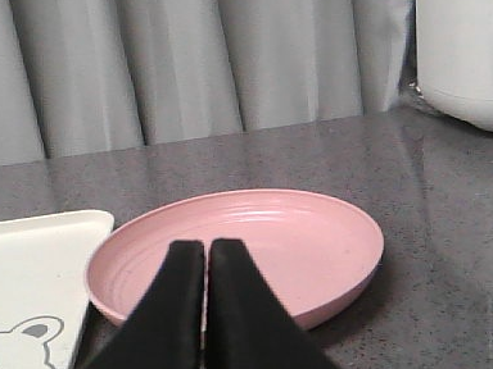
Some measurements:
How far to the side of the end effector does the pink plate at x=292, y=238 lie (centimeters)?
right: 6.5 centimeters
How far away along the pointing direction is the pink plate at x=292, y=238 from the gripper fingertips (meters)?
approx. 0.304 meters
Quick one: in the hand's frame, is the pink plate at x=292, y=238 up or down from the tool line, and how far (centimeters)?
down: 17.3 centimeters
